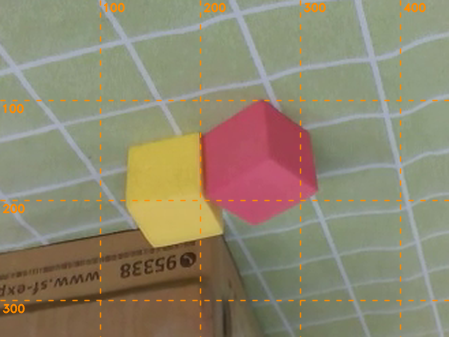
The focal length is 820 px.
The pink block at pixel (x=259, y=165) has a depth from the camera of 373 millimeters.
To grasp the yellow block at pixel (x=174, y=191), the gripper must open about 38 millimeters.
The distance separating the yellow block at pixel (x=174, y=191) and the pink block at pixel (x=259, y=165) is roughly 46 millimeters.
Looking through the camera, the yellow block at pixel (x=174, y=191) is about 388 millimeters away.
